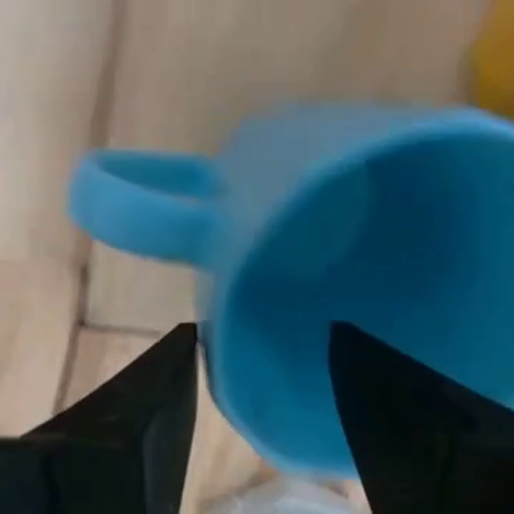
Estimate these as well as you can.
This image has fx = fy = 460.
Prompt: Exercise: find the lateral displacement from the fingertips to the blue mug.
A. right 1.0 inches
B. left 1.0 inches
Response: A

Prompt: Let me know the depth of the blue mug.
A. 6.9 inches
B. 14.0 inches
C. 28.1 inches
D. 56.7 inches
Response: A

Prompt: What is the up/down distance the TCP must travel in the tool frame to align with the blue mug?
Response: Up 0.3 inches.

